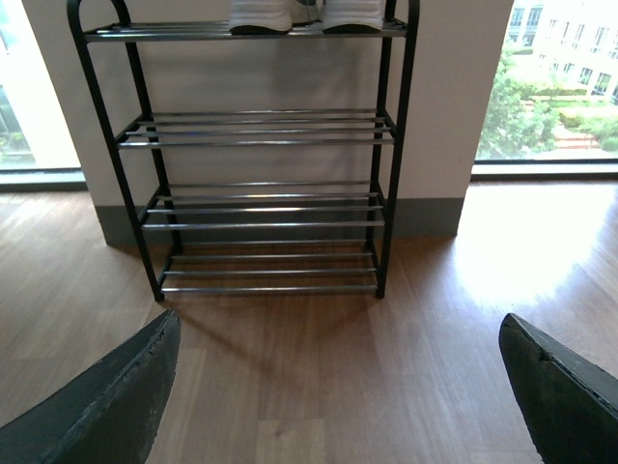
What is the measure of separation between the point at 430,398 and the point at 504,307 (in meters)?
0.301

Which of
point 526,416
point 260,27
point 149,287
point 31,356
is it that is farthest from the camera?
point 149,287

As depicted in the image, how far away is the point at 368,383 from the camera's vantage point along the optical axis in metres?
0.680

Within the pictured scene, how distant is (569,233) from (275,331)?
876 mm

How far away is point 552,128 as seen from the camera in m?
1.240

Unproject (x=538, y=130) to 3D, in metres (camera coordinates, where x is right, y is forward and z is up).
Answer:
(0.746, 1.242, 0.347)

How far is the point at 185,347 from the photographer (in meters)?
0.749

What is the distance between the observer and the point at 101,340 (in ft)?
2.500

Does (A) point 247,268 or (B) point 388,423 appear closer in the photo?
(B) point 388,423

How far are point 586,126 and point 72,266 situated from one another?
5.236ft

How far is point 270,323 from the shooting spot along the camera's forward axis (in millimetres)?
805

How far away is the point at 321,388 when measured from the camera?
0.674 meters

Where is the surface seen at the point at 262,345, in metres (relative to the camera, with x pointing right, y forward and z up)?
(-0.093, 0.755, -0.214)

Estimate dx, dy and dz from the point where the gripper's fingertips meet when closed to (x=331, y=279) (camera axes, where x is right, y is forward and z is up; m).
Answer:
(0.044, 0.804, -0.079)

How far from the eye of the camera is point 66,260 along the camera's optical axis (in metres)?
1.007

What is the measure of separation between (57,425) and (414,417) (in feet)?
2.166

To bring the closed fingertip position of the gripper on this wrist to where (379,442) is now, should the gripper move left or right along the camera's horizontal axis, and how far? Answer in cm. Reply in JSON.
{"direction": "right", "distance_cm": 10.2}

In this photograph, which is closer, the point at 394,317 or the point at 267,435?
the point at 267,435

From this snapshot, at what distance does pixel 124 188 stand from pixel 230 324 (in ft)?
1.109

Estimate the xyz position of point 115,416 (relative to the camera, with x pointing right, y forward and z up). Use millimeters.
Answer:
(-36, 71, -33)

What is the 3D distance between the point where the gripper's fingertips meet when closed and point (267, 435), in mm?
592

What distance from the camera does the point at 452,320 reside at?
796 millimetres

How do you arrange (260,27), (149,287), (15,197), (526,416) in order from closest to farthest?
(526,416) → (260,27) → (149,287) → (15,197)

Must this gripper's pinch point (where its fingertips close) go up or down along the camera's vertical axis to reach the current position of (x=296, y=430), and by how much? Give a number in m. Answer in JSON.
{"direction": "down", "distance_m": 0.288}

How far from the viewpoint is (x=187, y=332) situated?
0.781m

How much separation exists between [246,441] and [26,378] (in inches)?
16.77

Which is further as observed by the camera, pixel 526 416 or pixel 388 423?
pixel 388 423
